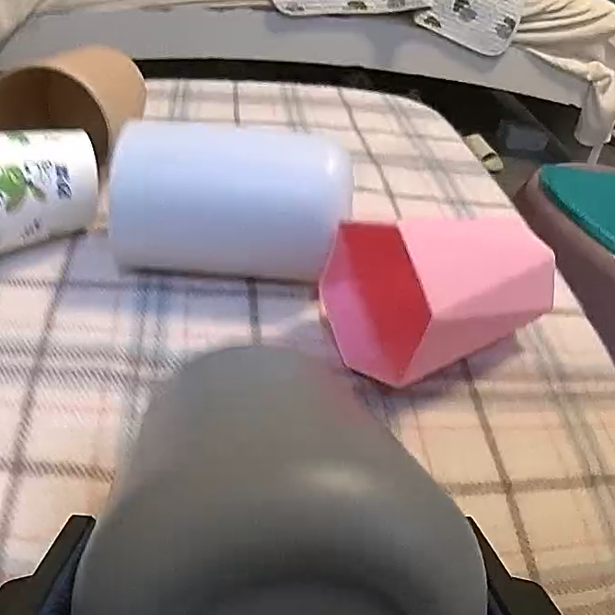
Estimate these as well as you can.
To place the grey cup at (283,578) at the pink faceted cup at (435,311), the robot would have to move it horizontally to the right in the image.
toward the white printed cup at (16,196), the camera-relative depth direction for the grey cup at (283,578): farther
Pushing the pale white cup at (227,205) to the grey cup at (283,578) moves it, in depth from the camera, closer
Judged by distance to the camera, the grey cup at (283,578) versus the brown paper cup at (66,95) is closer.
Sliding the pink faceted cup at (435,311) over to the white printed cup at (16,196) would move it in the image in this vertical direction: up.
the brown paper cup at (66,95) is the destination; in depth from the camera, the pink faceted cup at (435,311) goes farther
